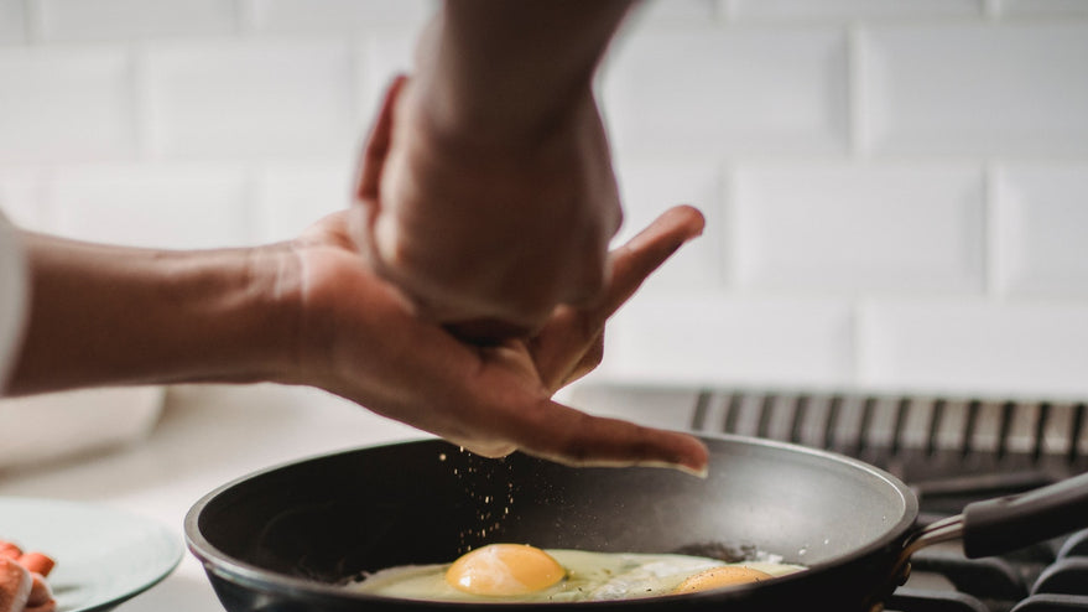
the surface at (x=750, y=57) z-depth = 48.0 in.
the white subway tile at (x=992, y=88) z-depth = 46.0 in.
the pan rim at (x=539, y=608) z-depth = 27.3 in.
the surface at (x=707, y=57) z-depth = 48.5 in.
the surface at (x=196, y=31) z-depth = 53.1 in.
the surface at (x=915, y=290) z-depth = 48.0 in.
